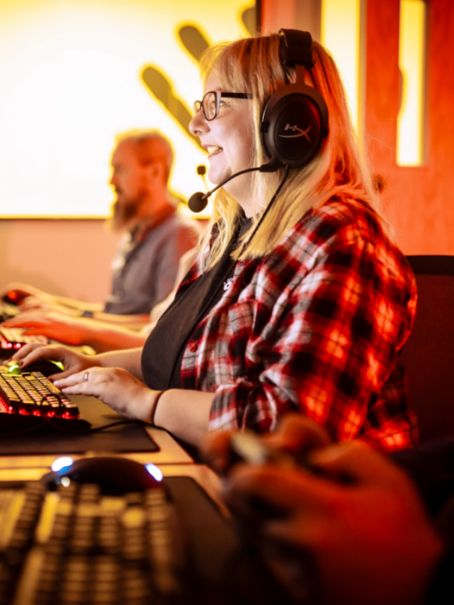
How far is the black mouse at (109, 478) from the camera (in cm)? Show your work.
Edge pixels: (42, 477), (162, 477)
Physical size ≈ 11.8 cm
Apparent size = 162 - 42 = 120 px
Focal length ≈ 630 px
Distance from the camera = focal length * physical size / apparent size = 630 * 11.8 / 120 = 62.0 cm
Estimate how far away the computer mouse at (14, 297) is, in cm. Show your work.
Edge pixels: (3, 295), (30, 295)
Physical size ≈ 10.0 cm
Apparent size = 30 - 3 = 27 px
Distance from the camera = focal length * physical size / apparent size = 630 * 10.0 / 27 = 233.3 cm
